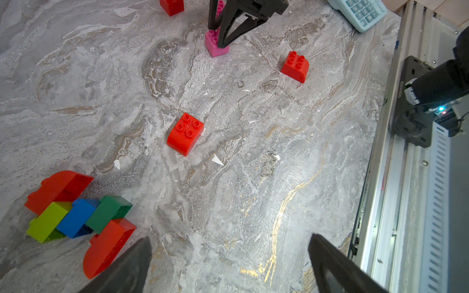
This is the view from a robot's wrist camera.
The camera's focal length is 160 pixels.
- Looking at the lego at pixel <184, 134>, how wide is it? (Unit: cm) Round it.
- 3 cm or so.
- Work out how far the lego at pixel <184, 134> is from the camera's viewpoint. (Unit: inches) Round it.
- Somewhere near 9 in.
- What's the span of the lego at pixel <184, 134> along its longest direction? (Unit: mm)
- Approximately 48 mm.
